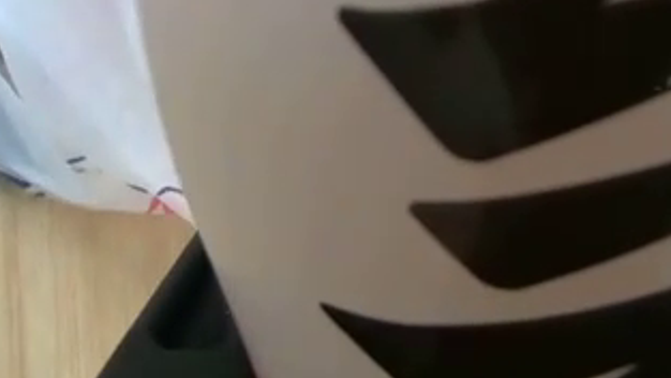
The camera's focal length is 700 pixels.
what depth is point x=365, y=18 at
4.7 centimeters

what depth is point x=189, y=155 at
6.3 centimeters

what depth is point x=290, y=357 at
7.1 centimeters

